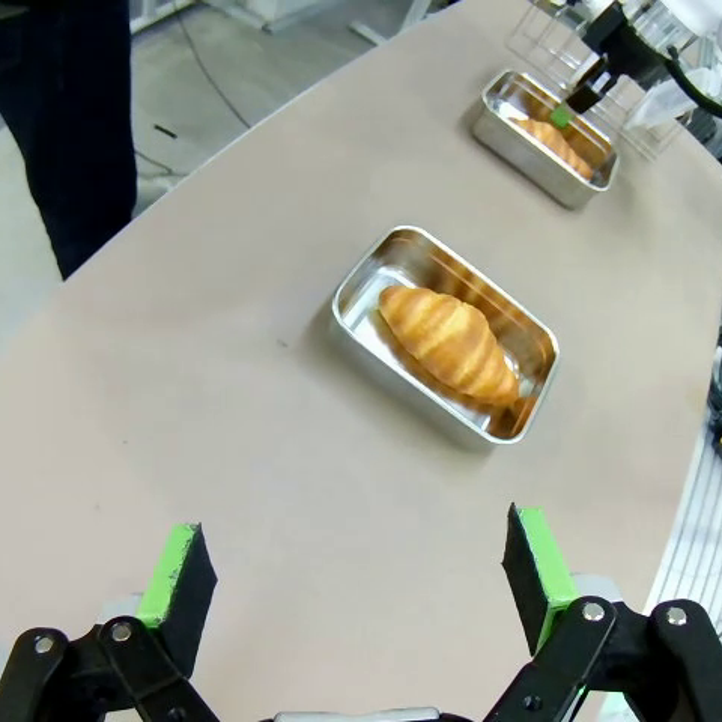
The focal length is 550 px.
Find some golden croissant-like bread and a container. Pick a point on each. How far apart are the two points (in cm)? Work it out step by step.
Golden croissant-like bread: pixel (441, 330), depth ≈ 43.9 cm
Container: pixel (408, 256), depth ≈ 46.5 cm
Gap across the image ≈ 7.0 cm
Depth gap = 46.5 - 43.9 = 2.6 cm
Straight-line distance = sqrt(gap across the image^2 + depth gap^2) = sqrt(7.0^2 + 2.6^2) = 7.5 cm
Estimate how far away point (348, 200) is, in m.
0.511
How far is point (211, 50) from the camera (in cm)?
176.2
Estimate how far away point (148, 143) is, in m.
1.538
